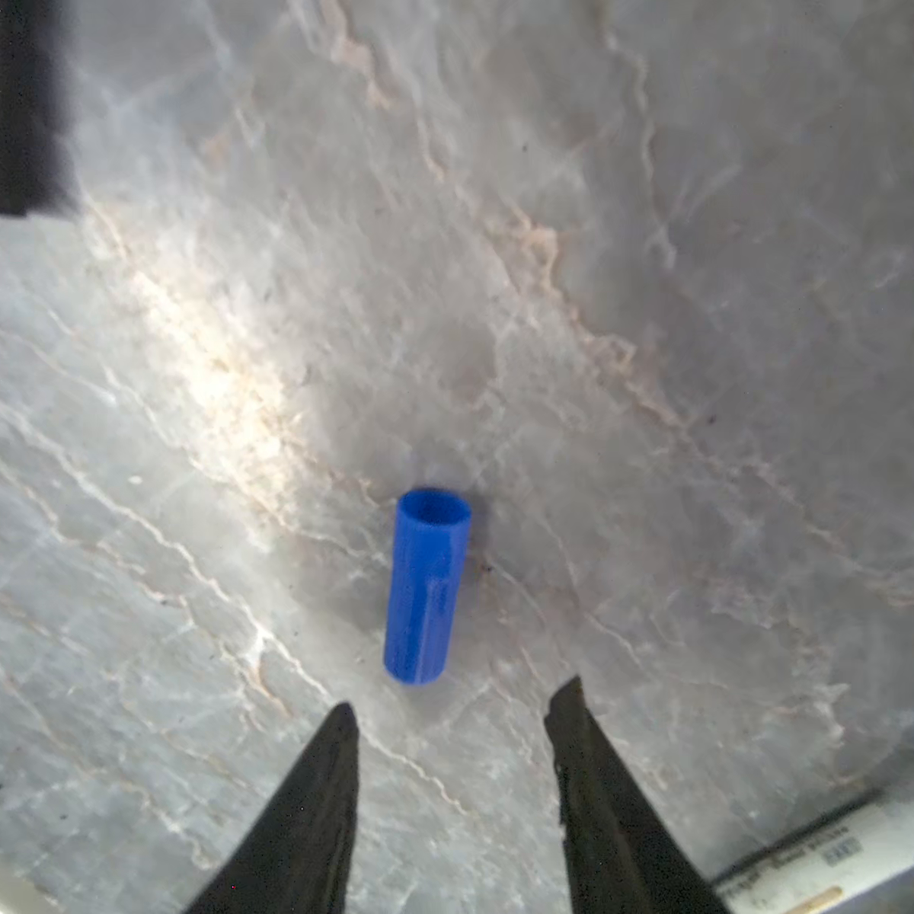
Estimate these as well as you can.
### The white pen at x=852, y=854 sideways from the fingers: how far?
10.4 cm right.

### I'm trying to aim at the blue cap at x=430, y=535 — tell me the sideways and up/down shift.
0.4 cm left, 3.3 cm up.

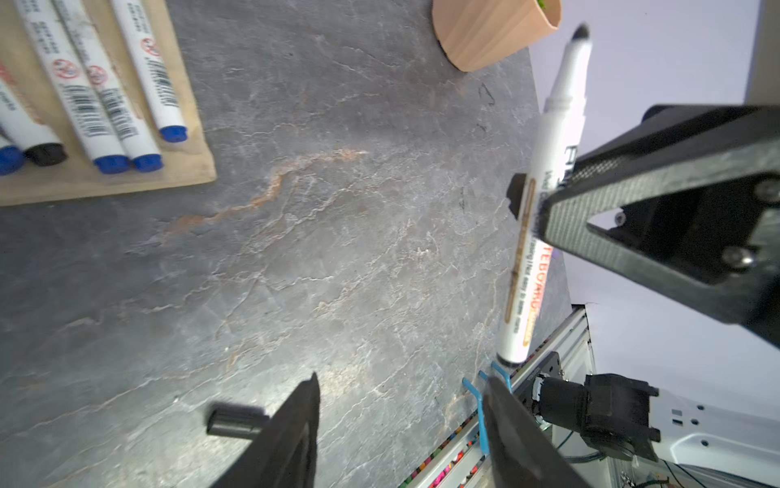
### The white marker pen at x=150, y=77 sideways from the fingers: how far?
13.6 cm left.

### I'm trying to aim at the blue cap at x=112, y=165 — tell me the sideways and up/down shift.
14.5 cm left, 5.6 cm up.

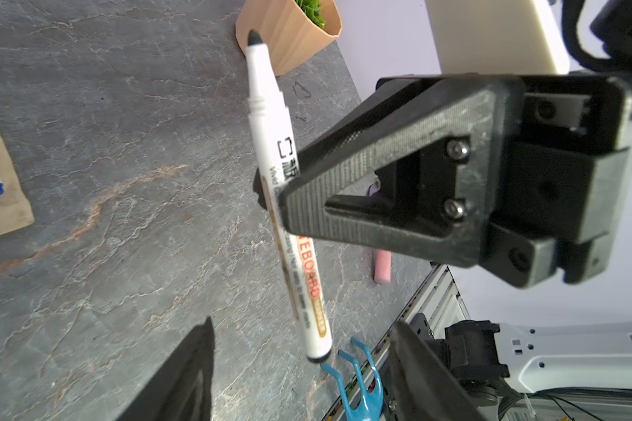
### The white marker pen at x=271, y=126 sideways from the fingers: how far?
0.7 cm left.

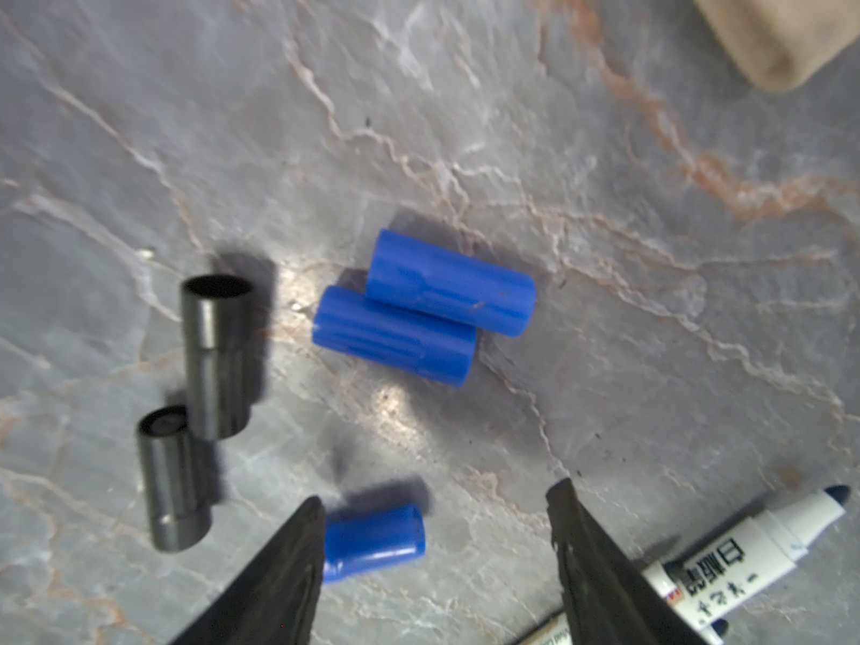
### The blue pen cap at x=378, y=540 sideways from the fingers: how far?
1.6 cm left.

